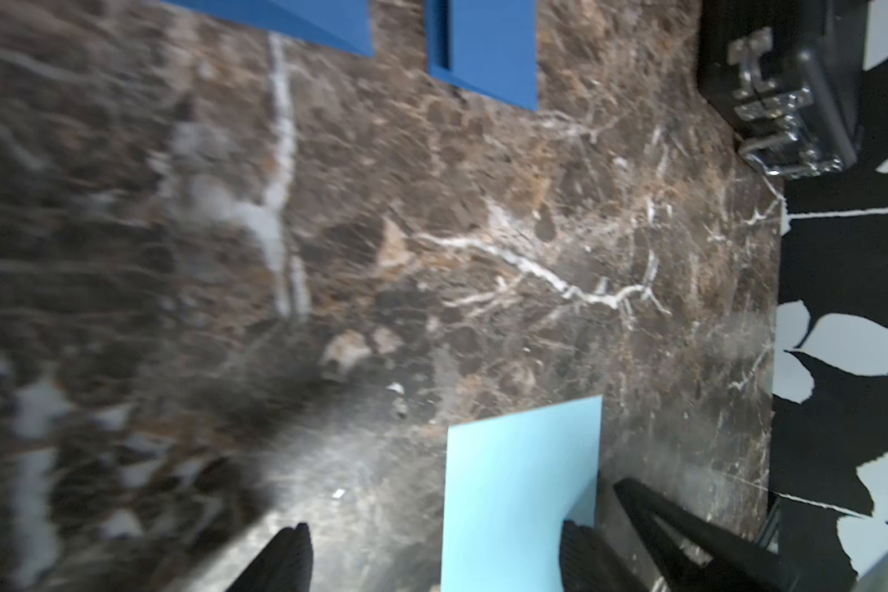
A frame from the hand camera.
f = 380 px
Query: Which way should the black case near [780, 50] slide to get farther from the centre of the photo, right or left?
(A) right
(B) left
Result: (A)
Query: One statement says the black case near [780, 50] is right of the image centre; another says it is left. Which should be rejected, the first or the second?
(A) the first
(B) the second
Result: (B)
